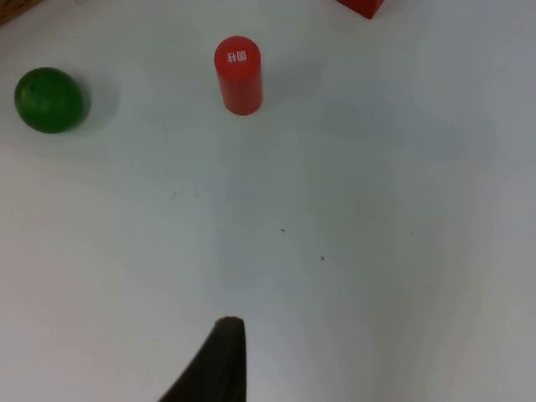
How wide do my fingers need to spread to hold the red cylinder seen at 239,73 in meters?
about 0.03 m
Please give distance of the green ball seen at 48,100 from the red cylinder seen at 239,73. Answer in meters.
about 0.13 m
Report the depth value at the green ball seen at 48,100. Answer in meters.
about 0.34 m
